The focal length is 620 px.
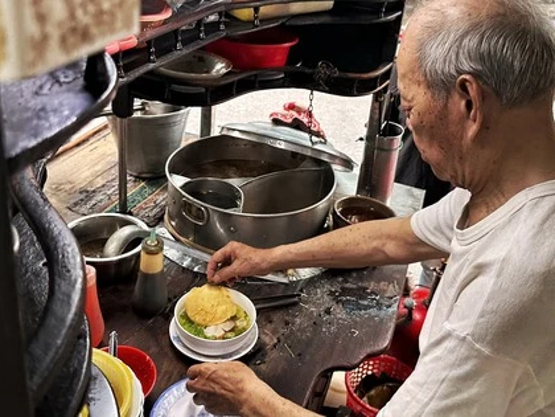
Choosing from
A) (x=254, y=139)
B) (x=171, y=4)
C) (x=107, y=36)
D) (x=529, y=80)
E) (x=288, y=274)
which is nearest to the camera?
(x=107, y=36)

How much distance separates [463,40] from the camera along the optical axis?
133 centimetres

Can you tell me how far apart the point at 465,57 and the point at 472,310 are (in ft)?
1.78

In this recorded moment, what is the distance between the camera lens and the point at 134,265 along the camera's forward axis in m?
2.22

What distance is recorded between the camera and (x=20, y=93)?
623 millimetres

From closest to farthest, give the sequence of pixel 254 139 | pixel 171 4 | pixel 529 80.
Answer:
pixel 529 80 → pixel 171 4 → pixel 254 139

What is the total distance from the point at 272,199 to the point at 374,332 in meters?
0.83

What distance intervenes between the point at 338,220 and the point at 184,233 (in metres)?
0.63

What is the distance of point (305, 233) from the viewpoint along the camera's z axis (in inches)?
97.1

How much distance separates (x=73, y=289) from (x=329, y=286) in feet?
5.82

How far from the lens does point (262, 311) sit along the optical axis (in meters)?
2.19

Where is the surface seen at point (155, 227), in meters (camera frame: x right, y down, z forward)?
(-0.51, 0.08, 2.61)

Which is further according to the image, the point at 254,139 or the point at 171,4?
the point at 254,139

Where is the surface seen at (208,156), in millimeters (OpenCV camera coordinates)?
(-315, -234, 2816)

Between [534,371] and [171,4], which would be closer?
[534,371]

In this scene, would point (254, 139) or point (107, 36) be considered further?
point (254, 139)

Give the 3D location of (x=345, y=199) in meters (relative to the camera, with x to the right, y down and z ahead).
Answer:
(0.30, -0.04, 2.72)

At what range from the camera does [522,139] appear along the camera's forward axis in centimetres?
138

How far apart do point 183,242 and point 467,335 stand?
138cm

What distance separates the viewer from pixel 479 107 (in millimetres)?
1349

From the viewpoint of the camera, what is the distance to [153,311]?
6.86ft

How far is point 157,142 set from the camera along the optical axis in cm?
292

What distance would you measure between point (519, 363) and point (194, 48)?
53.6 inches
